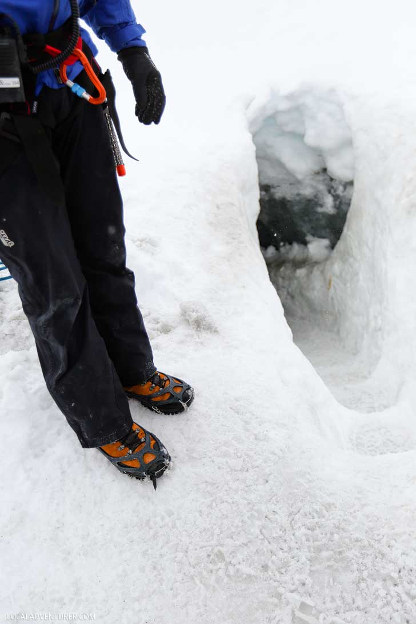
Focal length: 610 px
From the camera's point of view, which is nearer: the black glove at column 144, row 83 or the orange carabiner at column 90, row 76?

The orange carabiner

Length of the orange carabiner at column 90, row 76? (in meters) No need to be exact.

Approximately 0.12 m

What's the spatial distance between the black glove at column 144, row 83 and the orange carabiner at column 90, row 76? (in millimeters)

Approximately 242 mm

